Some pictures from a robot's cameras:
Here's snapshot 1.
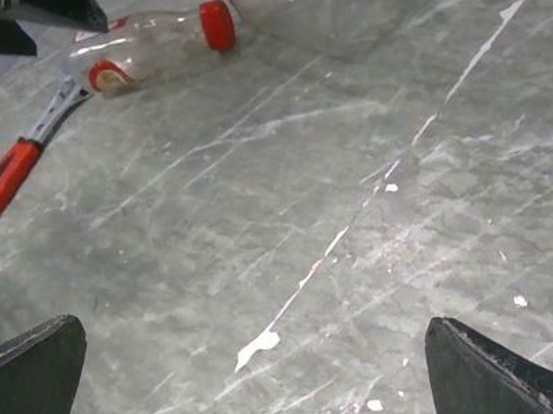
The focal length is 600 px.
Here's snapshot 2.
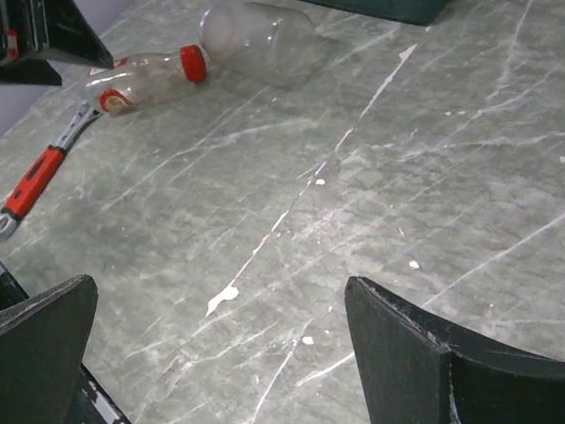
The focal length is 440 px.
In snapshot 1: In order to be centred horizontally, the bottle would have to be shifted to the right.
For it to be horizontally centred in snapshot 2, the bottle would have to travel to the right.
